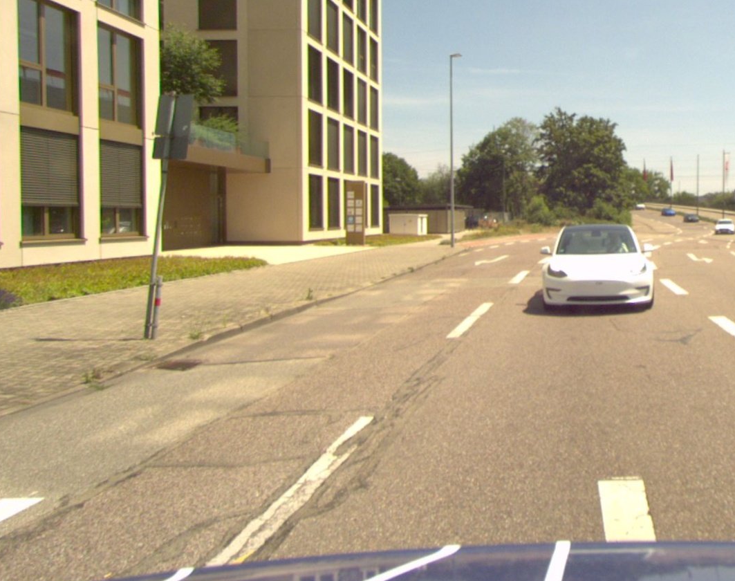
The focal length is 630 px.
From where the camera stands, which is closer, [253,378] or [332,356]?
[253,378]

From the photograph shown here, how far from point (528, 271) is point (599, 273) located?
9486 millimetres

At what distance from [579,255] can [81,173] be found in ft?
50.0

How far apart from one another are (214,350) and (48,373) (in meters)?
1.90

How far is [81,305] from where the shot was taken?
49.0 ft

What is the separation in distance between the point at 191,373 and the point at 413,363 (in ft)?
9.40

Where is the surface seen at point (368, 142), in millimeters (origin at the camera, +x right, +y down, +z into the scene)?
(522, -10338, 45300)

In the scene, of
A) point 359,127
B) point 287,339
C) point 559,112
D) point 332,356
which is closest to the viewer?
point 332,356

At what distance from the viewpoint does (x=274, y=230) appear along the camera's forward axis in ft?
119

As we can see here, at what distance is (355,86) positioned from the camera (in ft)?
139

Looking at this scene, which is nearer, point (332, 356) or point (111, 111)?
point (332, 356)

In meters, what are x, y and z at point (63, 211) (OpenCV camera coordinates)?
(-9.60, -2.88, 25.55)

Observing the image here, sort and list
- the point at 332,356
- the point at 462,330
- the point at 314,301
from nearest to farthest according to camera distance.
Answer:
the point at 332,356
the point at 462,330
the point at 314,301

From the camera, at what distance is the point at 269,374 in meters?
8.31

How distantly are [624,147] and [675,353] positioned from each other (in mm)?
68984

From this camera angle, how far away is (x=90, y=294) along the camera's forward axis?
15893 millimetres

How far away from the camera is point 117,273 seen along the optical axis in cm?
1929

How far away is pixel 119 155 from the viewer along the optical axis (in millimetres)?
22714

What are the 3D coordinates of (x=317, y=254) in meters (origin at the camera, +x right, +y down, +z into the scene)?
(-1.70, -1.58, 29.01)

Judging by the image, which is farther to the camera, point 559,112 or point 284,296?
point 559,112

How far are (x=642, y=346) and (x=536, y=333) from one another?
186 centimetres

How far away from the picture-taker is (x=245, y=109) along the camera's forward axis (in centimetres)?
3590

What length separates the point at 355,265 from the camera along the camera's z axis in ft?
78.1
